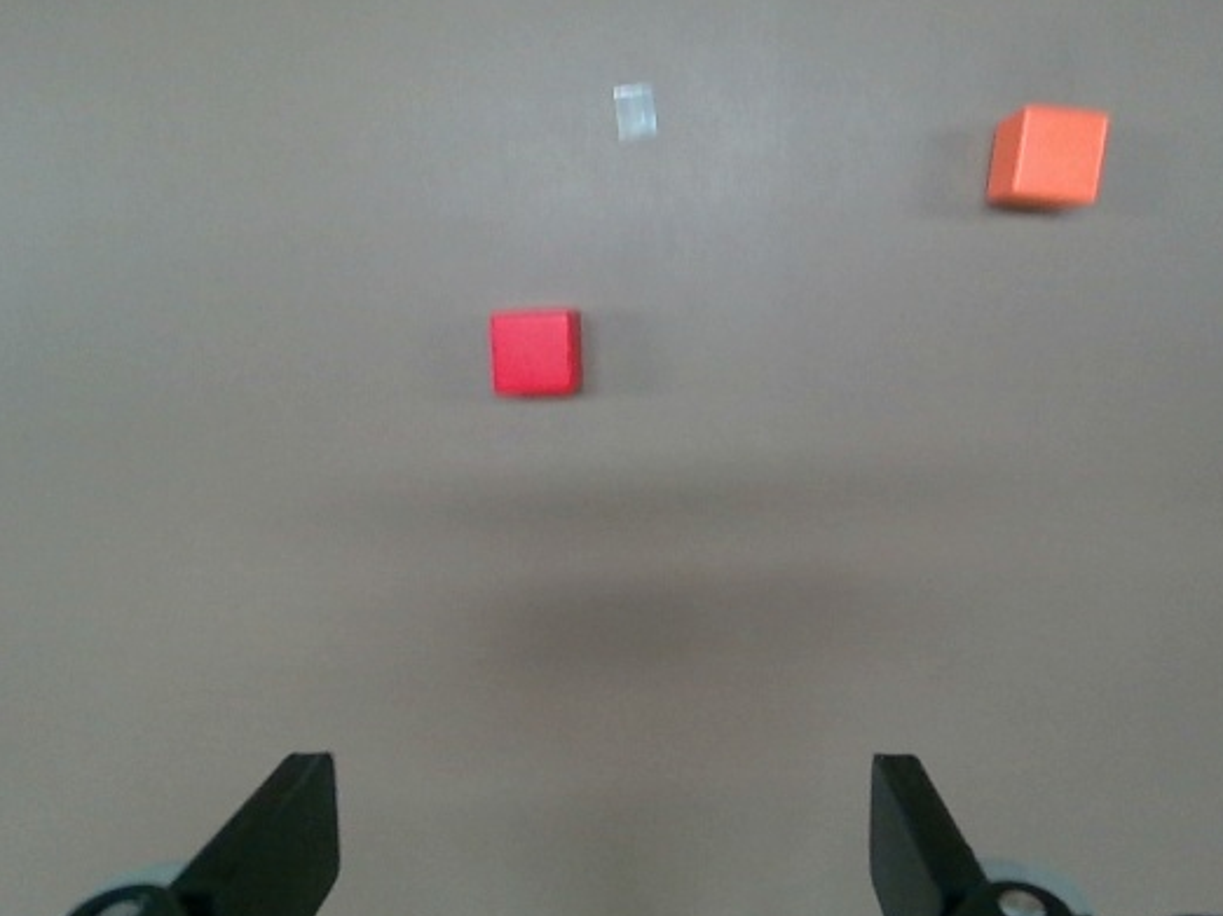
Input: Which side of the orange block located at <1046, 158> is the inner side, facing the red block located at <535, 352>, in the image, right or left?
A: left
B: right
Output: A
Input: Which horizontal direction in the camera image points from the red block located at <535, 352> toward the orange block located at <1046, 158>: right or left?
A: right
B: left
Output: A
